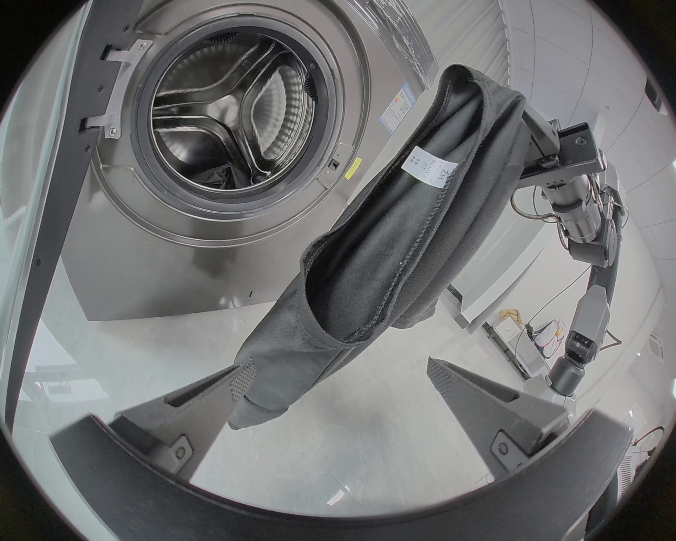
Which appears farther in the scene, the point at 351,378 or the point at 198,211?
the point at 351,378

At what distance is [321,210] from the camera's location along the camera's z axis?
42.1 cm

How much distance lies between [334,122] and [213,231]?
0.300 metres

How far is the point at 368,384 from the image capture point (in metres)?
0.544

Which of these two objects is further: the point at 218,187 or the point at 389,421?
the point at 389,421

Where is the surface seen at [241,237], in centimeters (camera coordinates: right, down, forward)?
(-19.6, -6.6, 34.4)

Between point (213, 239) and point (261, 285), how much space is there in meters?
0.208

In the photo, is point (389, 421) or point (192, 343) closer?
point (192, 343)

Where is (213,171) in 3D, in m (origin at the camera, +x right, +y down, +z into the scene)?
(-0.269, -0.214, 0.319)

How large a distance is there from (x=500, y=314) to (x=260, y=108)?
111.47 inches

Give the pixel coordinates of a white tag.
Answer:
(428,169)

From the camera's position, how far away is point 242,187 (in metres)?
0.364

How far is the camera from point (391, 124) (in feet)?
1.105

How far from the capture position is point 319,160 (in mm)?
326

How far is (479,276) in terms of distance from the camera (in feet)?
6.785

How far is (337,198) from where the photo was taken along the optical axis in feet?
1.388

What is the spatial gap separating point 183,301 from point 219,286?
97mm

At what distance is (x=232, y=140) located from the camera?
39.9cm
